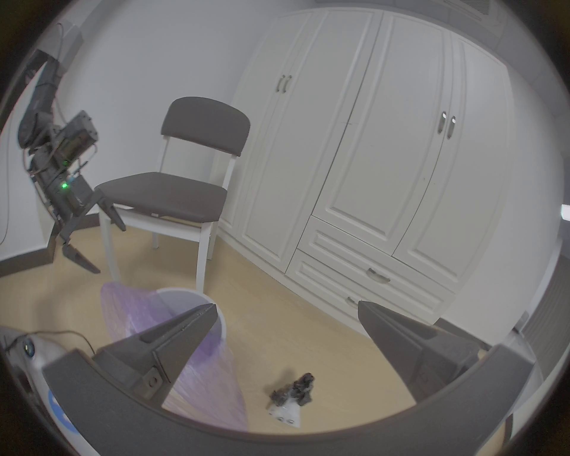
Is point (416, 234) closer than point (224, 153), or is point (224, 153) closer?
point (416, 234)

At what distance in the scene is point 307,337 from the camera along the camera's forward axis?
594mm

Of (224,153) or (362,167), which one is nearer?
(362,167)

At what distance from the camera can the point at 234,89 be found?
0.814 metres

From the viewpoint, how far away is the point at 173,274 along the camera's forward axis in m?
0.626

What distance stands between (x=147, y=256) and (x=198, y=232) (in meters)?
0.571

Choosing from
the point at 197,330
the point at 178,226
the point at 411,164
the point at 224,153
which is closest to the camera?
the point at 197,330

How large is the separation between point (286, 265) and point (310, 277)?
147mm

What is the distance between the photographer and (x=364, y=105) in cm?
50.1

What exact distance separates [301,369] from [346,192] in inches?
28.67

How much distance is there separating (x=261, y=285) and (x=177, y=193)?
0.614m

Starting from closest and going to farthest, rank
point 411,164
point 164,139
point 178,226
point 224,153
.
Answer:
1. point 178,226
2. point 411,164
3. point 164,139
4. point 224,153

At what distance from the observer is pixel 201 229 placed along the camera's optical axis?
378mm

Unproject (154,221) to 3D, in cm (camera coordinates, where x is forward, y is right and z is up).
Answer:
(33.1, -34.5, 1.8)

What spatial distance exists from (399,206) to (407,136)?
287 millimetres

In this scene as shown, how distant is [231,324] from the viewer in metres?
0.539

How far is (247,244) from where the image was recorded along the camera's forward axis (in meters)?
0.940

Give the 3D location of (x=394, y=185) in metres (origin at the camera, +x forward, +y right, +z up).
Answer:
(0.519, 0.431, 0.172)

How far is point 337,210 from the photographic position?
0.648m

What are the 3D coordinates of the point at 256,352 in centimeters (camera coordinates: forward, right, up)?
(46.5, -10.5, -45.5)

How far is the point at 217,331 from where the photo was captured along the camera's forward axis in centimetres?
31.9

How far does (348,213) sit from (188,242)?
0.946 m
